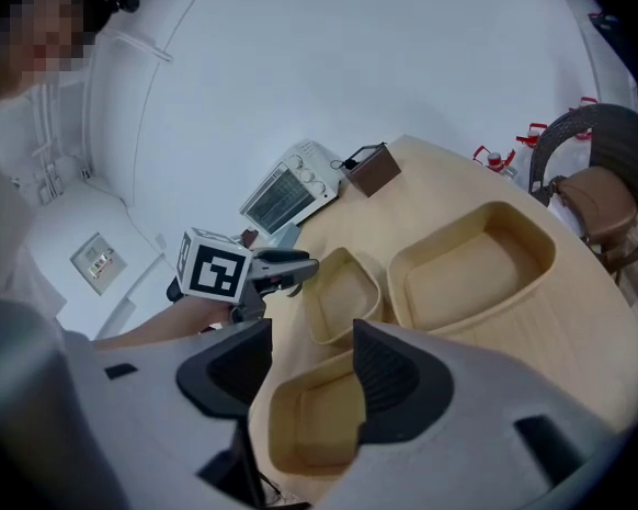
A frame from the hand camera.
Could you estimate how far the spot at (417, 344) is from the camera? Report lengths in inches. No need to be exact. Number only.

3

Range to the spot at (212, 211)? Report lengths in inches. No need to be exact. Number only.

43

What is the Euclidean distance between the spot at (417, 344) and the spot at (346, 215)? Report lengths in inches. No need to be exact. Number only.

18

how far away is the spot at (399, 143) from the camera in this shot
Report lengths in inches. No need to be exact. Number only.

23

